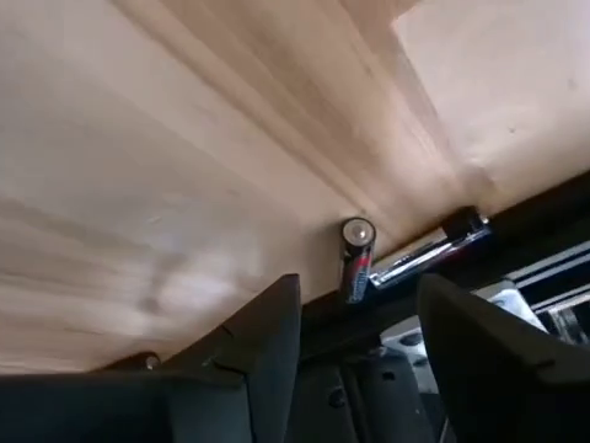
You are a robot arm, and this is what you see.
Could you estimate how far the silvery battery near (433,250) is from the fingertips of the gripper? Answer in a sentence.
That's about 0.035 metres.
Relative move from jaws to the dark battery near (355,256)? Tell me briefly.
Should be 0.002 metres left, 0.002 metres up and 0.017 metres forward.
